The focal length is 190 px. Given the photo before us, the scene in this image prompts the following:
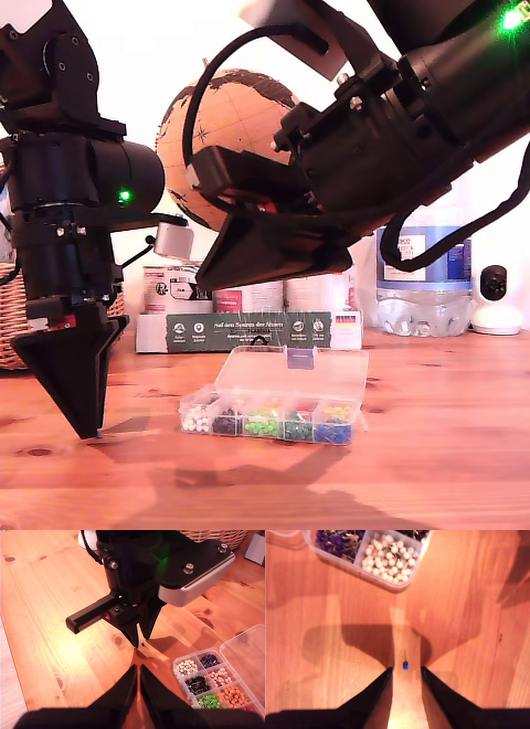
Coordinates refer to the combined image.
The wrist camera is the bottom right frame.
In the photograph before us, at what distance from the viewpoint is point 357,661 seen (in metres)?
0.136

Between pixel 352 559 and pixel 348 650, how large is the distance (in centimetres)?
6.1

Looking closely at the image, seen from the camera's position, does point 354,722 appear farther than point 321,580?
No

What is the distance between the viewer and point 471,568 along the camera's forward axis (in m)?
0.124

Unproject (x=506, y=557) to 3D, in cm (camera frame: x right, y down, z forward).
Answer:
(6.9, -4.8, 12.3)

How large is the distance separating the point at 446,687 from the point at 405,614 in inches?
2.18

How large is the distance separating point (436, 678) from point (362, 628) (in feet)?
0.197

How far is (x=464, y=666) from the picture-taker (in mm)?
138

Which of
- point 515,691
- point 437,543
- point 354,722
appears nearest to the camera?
point 354,722

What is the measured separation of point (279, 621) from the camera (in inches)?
5.08

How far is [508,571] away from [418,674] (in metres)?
0.093

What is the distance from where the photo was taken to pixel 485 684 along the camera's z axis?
5.55 inches

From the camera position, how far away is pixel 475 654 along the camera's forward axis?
136mm

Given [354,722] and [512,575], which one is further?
[512,575]

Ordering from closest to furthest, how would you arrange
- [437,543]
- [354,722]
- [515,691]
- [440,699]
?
1. [354,722]
2. [440,699]
3. [437,543]
4. [515,691]

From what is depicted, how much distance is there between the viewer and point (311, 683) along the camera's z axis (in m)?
0.139

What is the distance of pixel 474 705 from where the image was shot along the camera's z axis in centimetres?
8.2

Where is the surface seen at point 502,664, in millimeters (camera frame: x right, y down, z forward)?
(75, 24, 138)

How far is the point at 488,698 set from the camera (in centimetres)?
14.3

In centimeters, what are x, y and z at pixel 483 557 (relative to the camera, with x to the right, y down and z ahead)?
(5.4, -4.8, 12.2)

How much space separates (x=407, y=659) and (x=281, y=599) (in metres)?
0.095

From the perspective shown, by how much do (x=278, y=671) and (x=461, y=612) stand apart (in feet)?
0.453

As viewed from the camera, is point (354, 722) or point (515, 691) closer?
point (354, 722)
